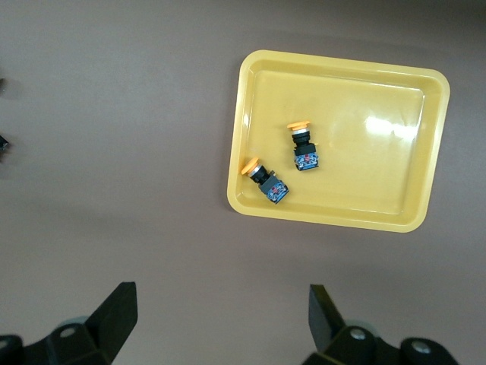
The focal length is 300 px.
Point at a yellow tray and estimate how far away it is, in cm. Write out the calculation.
Location: (364, 183)
Edge pixels: (233, 129), (437, 153)
Size in pixels = √((437 − 233)² + (153 − 129)²) = 205 px
True size ≈ 33.4 cm
Distance from the camera = focal length × true size / size in pixels = 300 × 33.4 / 205 = 48.9 cm
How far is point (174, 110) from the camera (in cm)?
50.1
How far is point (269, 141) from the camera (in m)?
0.501
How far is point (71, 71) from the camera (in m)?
0.497
